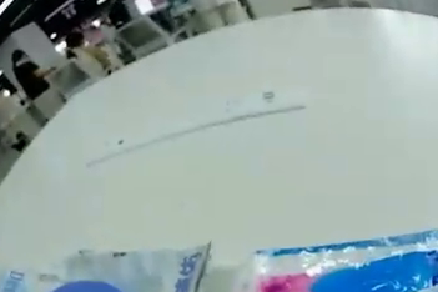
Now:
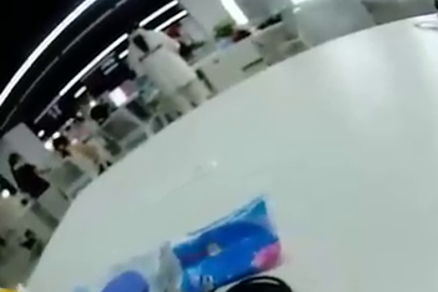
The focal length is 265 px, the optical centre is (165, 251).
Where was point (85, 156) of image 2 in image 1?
[95, 60]
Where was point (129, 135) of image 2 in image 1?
[148, 44]
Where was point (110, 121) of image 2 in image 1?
[129, 27]
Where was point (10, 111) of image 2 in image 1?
[22, 10]
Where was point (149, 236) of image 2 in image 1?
[153, 199]
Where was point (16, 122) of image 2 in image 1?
[27, 21]
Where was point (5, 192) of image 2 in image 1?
[6, 91]
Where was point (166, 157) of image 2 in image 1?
[200, 66]
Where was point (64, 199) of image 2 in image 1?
[62, 101]
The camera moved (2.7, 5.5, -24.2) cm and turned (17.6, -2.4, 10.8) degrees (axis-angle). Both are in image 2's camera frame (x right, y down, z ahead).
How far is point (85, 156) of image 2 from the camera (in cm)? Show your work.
Match in image 1: (95, 60)
Lens distortion: too large to triangulate
Depth ~ 279.5 cm
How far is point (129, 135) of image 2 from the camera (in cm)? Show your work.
Match in image 1: (148, 44)
Lens distortion: too large to triangulate
Depth ~ 264.7 cm
